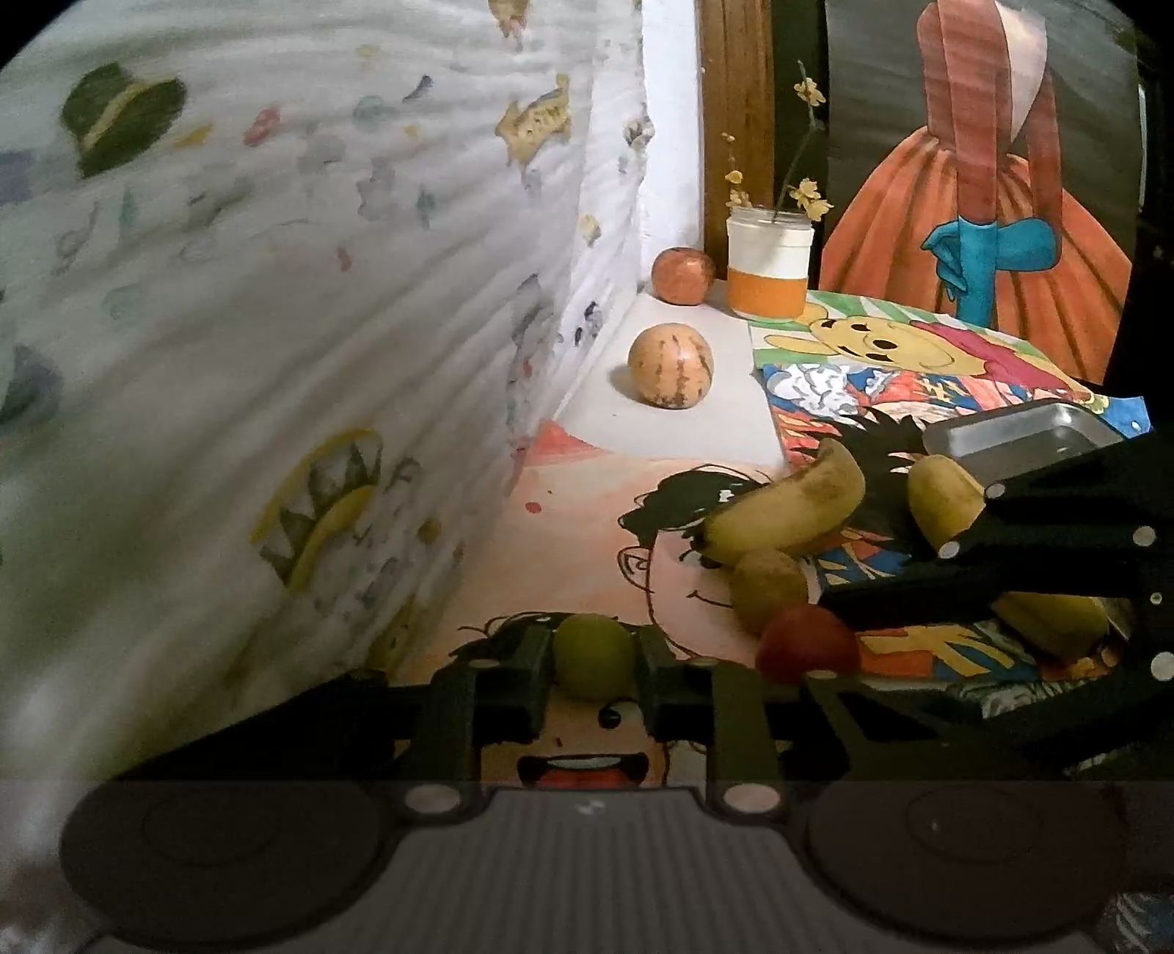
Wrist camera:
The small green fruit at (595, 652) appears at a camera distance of 5.8 inches.
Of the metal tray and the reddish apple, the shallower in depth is the metal tray.
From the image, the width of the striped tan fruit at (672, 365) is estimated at 2.0 inches.
